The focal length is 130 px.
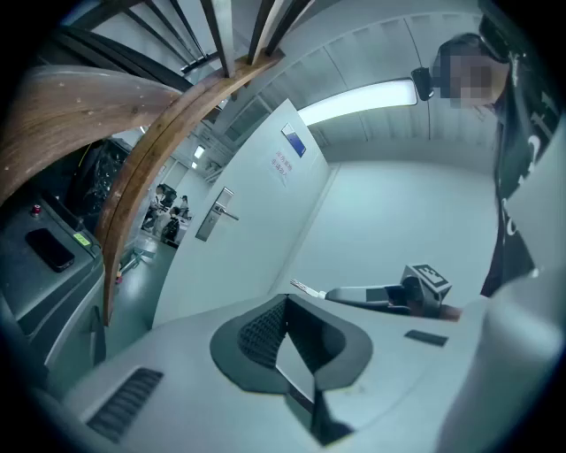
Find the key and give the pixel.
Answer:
[302, 287]

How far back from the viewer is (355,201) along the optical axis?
3.676 feet

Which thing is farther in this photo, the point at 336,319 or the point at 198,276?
the point at 198,276

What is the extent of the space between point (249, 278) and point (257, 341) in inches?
41.97

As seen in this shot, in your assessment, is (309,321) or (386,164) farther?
(386,164)

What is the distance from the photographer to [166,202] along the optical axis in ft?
11.469

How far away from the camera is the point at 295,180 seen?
3.657 feet

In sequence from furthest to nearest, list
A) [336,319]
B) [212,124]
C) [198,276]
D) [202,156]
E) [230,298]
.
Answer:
[202,156] > [212,124] > [230,298] > [198,276] > [336,319]

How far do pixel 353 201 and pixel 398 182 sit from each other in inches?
17.61

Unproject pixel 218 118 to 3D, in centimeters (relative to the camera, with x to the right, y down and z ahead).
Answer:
(-112.7, -188.3, 178.7)

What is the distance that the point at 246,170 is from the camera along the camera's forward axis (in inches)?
32.04

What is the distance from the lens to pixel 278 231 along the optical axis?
3.686ft

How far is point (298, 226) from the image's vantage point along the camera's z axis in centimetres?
127.6

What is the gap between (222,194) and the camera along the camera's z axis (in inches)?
29.77

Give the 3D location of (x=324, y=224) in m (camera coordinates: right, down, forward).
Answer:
(0.373, -0.026, 1.218)

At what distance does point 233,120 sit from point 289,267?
2378 millimetres

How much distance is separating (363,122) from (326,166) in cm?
69.4

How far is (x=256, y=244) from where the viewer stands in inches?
39.80
